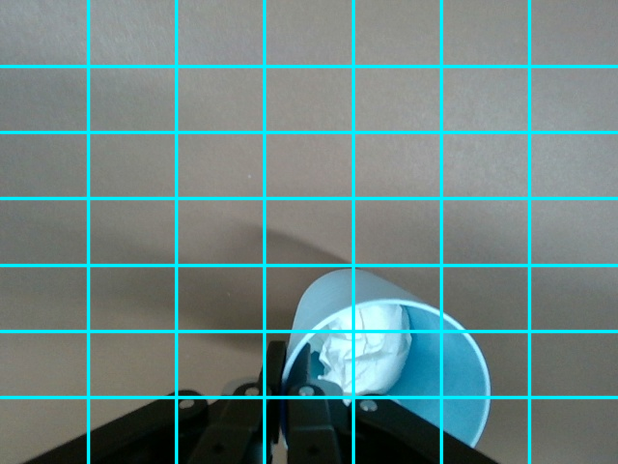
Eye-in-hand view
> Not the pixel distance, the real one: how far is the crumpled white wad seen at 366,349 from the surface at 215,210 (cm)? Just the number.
11
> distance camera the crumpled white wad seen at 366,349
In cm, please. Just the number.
19
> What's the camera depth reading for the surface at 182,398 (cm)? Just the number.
11
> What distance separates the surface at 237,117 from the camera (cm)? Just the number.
19
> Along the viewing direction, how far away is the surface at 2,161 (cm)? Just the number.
18
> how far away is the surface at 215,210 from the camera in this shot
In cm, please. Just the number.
20
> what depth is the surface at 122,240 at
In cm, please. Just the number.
20
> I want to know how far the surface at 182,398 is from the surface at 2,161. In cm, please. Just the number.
16
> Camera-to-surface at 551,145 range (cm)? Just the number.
21
